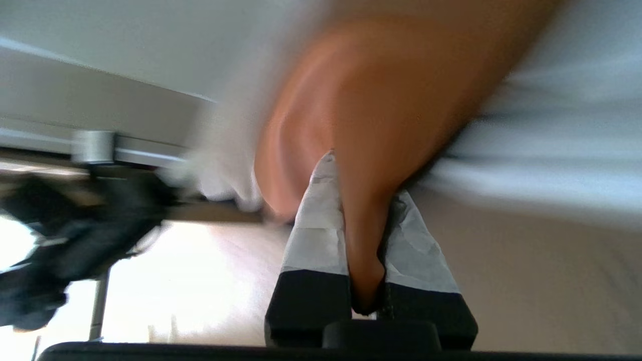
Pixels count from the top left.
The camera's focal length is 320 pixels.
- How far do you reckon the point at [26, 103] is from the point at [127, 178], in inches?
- 7.1 inches.
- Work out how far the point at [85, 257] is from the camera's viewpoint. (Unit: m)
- 0.362 meters.
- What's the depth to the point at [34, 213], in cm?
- 32.8 centimeters.
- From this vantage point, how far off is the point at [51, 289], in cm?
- 35.5 centimeters.
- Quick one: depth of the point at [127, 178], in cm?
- 38.2 centimeters.
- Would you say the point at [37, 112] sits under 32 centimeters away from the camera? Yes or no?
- No.
